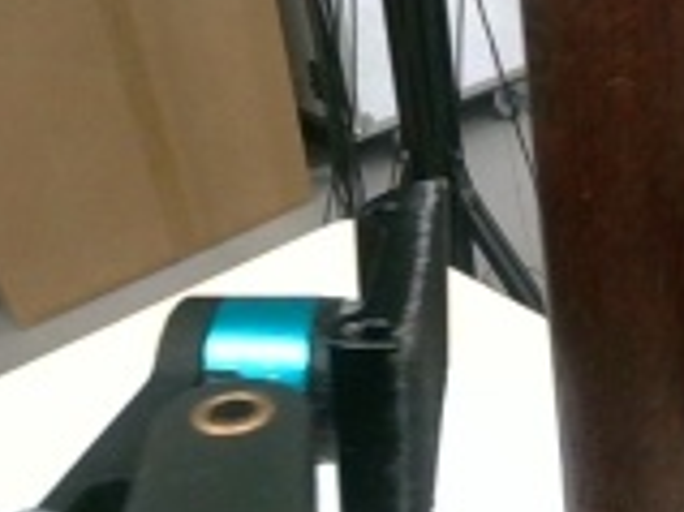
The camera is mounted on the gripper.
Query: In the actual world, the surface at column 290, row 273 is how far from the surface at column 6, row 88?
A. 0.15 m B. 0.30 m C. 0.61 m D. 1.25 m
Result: D. 1.25 m
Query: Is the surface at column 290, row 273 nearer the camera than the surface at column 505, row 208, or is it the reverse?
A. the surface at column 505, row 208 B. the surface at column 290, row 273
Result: B. the surface at column 290, row 273
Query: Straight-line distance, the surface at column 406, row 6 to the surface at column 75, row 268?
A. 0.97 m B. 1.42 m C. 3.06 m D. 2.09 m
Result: A. 0.97 m
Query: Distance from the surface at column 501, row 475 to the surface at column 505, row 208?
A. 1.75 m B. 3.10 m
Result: A. 1.75 m
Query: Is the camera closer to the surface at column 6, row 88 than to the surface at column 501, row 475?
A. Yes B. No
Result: B. No
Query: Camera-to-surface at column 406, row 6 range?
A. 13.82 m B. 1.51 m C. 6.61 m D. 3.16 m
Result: B. 1.51 m
